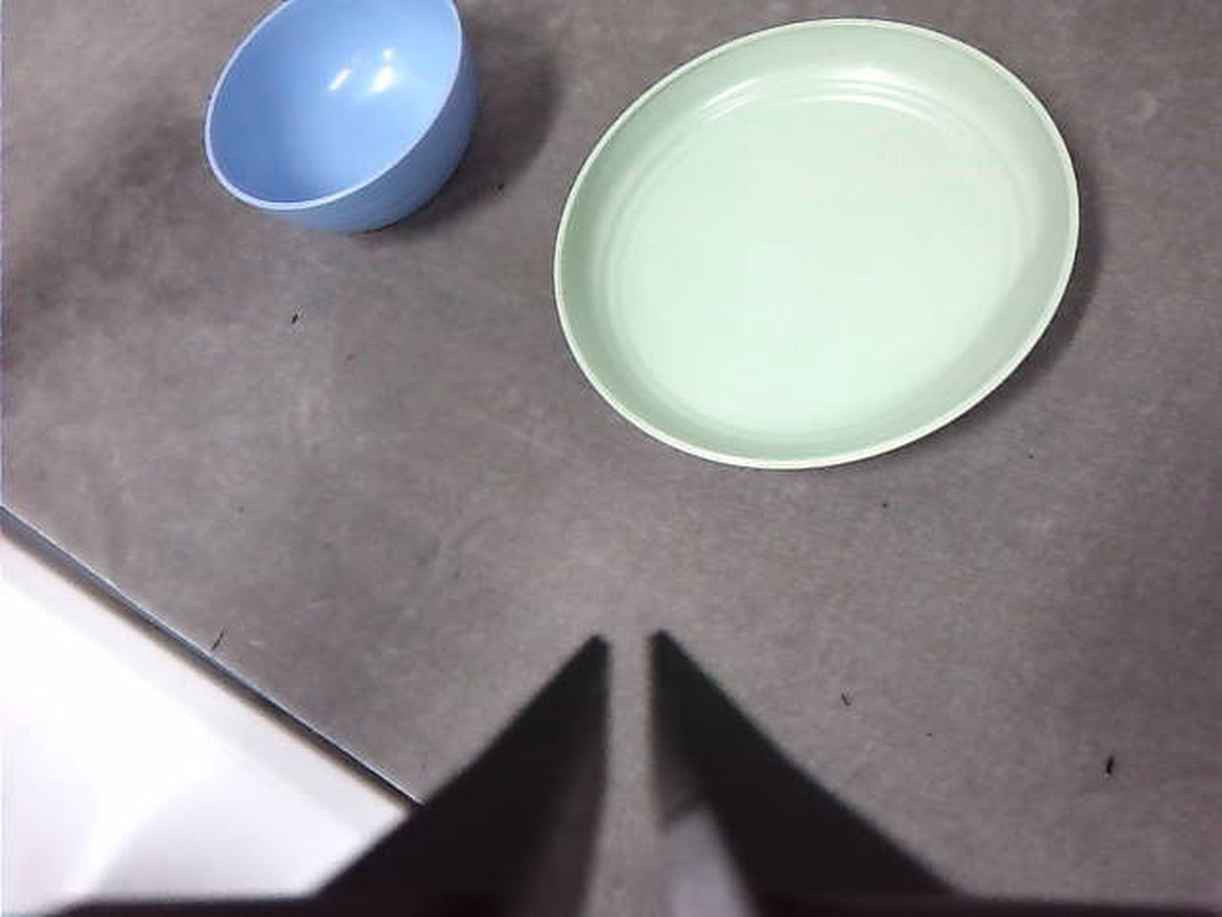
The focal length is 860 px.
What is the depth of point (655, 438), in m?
0.354
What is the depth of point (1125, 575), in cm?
28.7
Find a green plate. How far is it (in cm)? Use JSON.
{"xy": [816, 243], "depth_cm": 35.9}
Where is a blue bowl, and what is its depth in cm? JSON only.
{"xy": [340, 109], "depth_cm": 45.2}
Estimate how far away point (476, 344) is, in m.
0.394
